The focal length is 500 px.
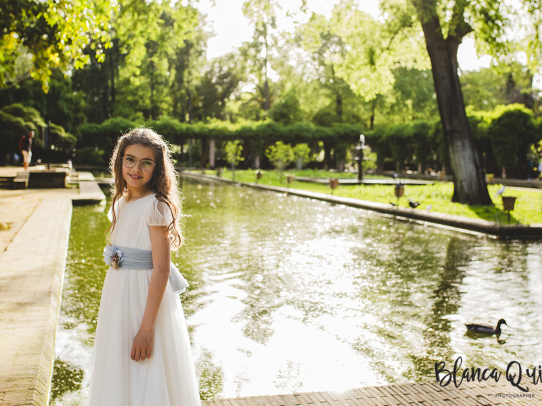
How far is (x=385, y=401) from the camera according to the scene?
9.73 feet

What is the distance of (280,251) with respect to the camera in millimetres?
8553

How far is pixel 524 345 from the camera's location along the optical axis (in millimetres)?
4359

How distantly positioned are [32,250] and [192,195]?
1232cm

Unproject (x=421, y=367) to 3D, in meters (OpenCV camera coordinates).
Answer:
(1.18, 1.29, 3.91)

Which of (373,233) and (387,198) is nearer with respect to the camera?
(373,233)

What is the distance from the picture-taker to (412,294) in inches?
234

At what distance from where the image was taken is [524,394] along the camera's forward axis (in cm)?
304

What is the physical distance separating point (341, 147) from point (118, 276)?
39810 millimetres

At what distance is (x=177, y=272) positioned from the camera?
2.40 meters

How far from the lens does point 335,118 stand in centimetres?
4654

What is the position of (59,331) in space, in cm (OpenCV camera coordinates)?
(-193, 117, 469)

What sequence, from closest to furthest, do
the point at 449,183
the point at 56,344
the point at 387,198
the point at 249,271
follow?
the point at 56,344 < the point at 249,271 < the point at 387,198 < the point at 449,183

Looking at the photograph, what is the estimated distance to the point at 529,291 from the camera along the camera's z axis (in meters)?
6.11

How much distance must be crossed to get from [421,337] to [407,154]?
34.9m

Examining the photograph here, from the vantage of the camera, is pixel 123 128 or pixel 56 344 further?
pixel 123 128

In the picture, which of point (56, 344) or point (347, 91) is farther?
point (347, 91)

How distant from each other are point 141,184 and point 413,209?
12003 millimetres

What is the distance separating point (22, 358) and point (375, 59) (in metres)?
16.2

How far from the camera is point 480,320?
16.5ft

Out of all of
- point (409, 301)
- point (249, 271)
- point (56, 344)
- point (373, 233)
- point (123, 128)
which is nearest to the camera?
point (56, 344)

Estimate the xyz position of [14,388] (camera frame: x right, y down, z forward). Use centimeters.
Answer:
(-150, 108, 301)

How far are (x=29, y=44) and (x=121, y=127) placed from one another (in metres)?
30.1
